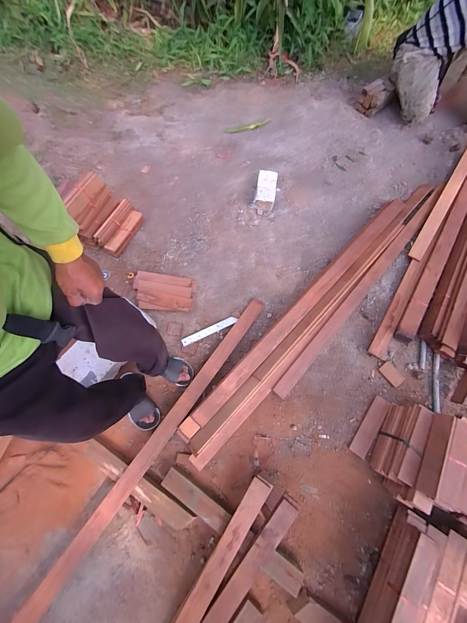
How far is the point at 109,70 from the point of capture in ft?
6.361

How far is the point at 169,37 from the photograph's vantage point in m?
1.888

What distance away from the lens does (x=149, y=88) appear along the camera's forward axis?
1.827m

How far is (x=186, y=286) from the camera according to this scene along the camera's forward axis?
116.8 cm

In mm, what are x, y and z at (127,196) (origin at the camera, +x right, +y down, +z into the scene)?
(-634, -687, 1453)

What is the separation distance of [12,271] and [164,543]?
102.0 centimetres

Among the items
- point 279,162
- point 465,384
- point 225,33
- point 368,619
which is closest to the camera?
point 368,619

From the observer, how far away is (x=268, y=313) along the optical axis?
3.889ft

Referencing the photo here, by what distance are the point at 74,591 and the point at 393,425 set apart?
1.281 m

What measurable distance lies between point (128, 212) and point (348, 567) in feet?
5.949

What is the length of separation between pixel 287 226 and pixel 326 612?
1.594 meters

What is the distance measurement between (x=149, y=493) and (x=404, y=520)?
0.926 metres

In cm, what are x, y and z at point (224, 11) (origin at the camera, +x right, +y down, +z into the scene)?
(-6.5, -223.9, 181.4)

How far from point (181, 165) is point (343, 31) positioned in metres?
1.689

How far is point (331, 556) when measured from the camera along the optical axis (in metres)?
0.894

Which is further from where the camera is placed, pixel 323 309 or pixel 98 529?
pixel 323 309

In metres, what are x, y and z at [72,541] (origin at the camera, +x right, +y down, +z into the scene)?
(-0.549, 0.784, 0.830)

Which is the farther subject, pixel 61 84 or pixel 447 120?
pixel 61 84

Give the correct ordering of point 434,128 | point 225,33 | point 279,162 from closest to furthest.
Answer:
point 279,162 < point 434,128 < point 225,33

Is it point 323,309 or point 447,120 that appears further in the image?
point 447,120

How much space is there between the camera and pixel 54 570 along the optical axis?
78.9cm

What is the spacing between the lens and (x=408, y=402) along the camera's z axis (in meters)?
1.067

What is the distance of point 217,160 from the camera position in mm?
1527
